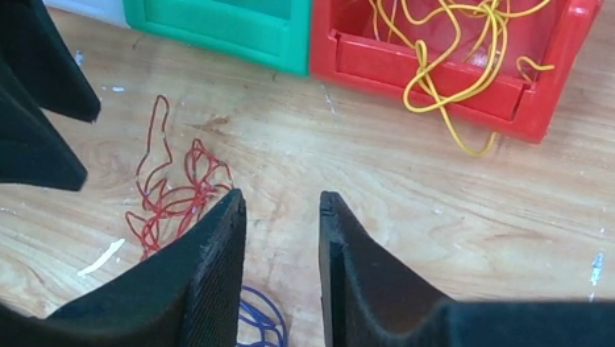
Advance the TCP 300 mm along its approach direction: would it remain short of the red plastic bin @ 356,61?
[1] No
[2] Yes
[1] No
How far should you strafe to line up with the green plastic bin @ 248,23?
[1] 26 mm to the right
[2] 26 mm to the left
[2] 26 mm to the left
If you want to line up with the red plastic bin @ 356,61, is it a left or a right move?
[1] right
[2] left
[1] right
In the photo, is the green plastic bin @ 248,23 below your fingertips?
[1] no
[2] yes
[1] no
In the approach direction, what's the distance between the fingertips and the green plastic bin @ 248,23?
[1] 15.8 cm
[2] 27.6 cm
[1] 15.8 cm
